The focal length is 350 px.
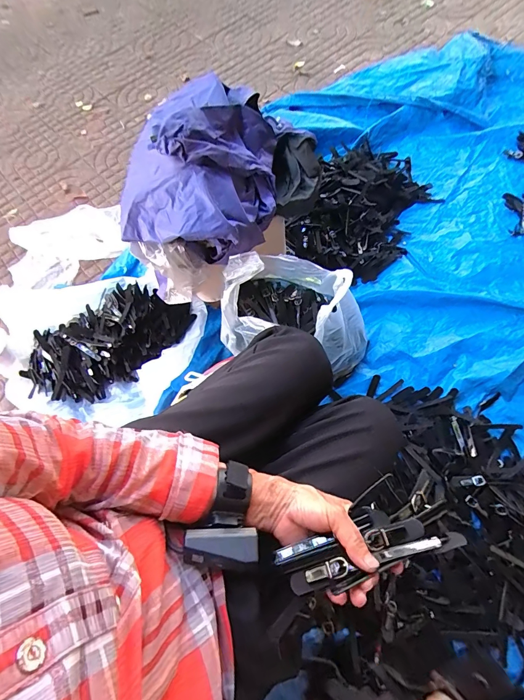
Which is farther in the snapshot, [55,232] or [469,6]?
[469,6]

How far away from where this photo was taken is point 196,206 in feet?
2.021

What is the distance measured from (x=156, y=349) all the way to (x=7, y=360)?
38.8 centimetres

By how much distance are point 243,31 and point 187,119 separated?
5.243 feet

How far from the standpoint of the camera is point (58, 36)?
1.519 meters

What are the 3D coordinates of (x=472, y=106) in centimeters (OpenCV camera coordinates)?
(74.1, -85.6, 123.2)

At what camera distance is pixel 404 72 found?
1320 mm

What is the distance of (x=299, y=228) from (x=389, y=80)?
809 mm

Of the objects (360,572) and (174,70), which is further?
(174,70)

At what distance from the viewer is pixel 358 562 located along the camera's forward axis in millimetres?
324

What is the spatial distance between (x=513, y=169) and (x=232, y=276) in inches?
41.12

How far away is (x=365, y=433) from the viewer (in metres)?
0.425

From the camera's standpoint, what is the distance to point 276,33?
164.4 centimetres

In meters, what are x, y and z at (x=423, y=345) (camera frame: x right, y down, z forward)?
(0.394, -0.010, 0.856)

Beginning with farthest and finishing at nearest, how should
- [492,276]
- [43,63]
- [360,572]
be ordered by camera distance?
[43,63]
[492,276]
[360,572]

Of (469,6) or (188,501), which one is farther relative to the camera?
(469,6)

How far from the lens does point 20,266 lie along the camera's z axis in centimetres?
110.9

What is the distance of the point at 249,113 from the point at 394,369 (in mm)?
634

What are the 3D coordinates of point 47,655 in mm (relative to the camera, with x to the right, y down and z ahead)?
(-102, 145, 167)

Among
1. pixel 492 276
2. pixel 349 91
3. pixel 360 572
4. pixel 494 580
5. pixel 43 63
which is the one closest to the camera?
pixel 360 572

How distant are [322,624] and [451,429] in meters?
0.464

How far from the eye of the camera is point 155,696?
253 millimetres

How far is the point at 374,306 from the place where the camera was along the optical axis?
91.9 cm
